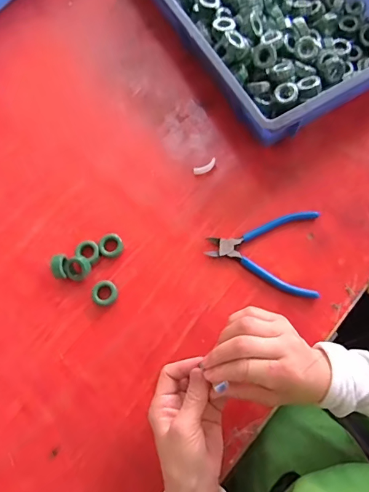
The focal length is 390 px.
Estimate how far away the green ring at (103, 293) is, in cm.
49.2
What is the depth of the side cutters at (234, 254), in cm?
50.9
